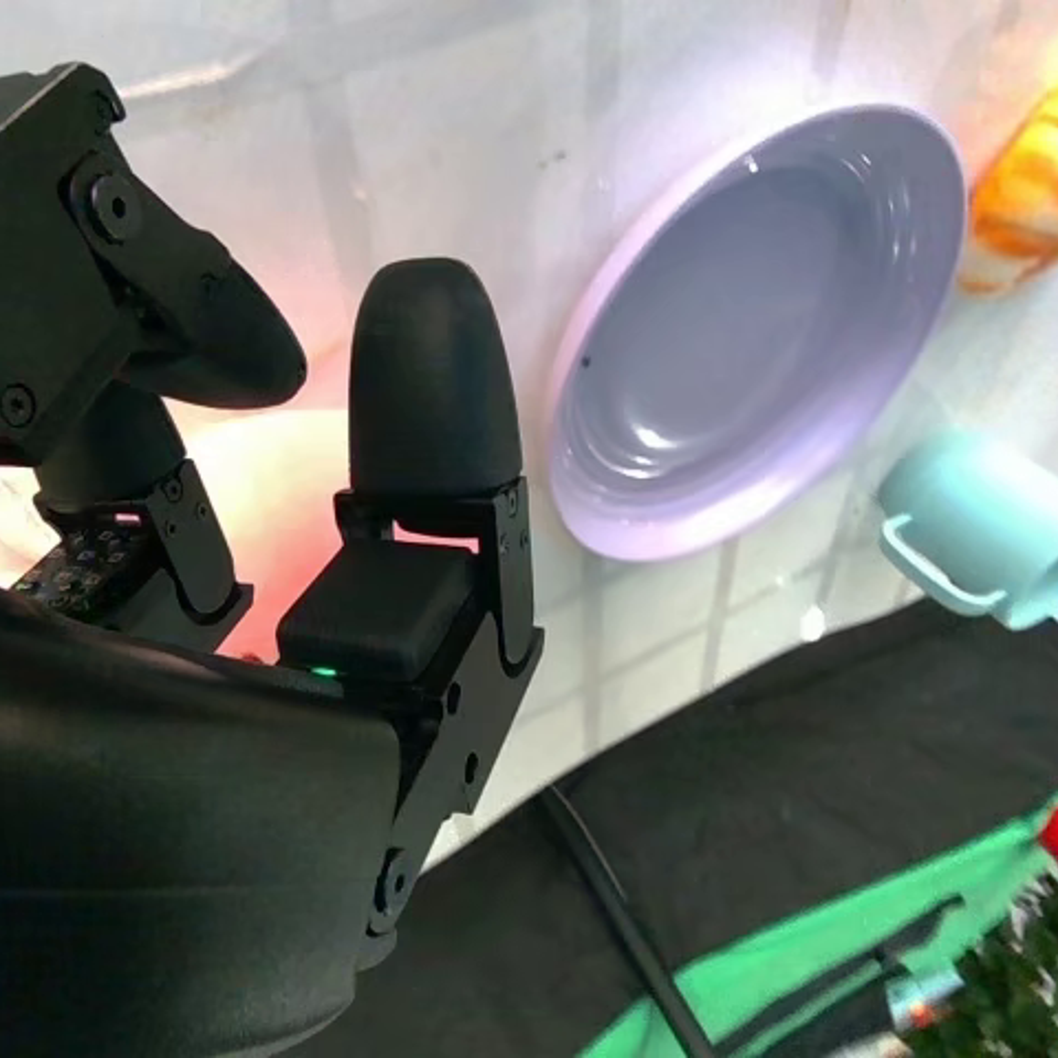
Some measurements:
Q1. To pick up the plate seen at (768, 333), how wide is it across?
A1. 18.6 cm

